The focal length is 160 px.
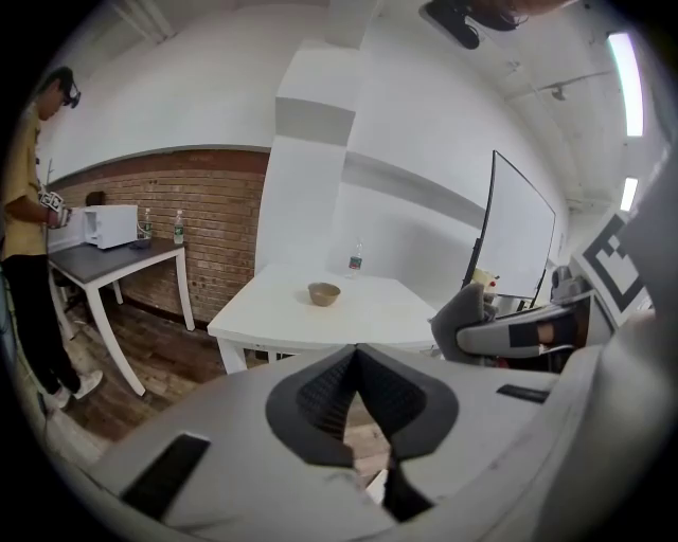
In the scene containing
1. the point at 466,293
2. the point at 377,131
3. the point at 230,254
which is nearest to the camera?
the point at 466,293

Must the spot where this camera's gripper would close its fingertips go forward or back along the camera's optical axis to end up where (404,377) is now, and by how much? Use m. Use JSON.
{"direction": "back", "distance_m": 0.049}

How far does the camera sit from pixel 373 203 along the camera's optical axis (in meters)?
1.026

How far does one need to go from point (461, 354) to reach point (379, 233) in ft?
3.396

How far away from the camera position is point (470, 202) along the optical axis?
106.8 cm

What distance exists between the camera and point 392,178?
1005 millimetres

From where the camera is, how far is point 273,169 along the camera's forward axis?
714 millimetres

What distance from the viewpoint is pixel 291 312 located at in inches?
18.11

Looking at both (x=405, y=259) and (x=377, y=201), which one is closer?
(x=377, y=201)

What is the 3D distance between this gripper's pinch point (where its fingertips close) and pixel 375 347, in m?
0.015

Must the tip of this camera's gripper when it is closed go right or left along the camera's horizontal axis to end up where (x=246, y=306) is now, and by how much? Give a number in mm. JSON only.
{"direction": "left", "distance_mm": 307}

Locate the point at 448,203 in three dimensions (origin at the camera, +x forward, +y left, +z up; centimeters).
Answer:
(113.7, -84.4, 53.6)

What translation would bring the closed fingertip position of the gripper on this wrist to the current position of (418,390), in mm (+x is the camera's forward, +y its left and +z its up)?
(-58, -21, 4)

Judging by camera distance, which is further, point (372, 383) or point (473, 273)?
point (473, 273)

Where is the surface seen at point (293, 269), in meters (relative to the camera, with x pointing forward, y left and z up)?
(0.841, 0.284, -0.006)

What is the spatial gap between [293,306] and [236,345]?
20.8 cm

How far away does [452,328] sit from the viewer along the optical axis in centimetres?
12.3

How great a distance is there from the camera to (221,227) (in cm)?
87.9

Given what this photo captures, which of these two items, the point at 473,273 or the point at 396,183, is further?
the point at 396,183

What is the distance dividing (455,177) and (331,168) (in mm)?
935

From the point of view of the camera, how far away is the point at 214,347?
1.007 metres

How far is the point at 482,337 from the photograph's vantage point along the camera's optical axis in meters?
0.096

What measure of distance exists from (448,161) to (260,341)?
1.488 metres

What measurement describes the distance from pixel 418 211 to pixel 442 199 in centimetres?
25.9

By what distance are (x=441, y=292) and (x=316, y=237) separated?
1.213 m

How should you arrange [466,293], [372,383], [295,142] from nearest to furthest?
1. [372,383]
2. [466,293]
3. [295,142]

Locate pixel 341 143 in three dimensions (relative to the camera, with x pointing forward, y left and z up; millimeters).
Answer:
(722, 25, 666)
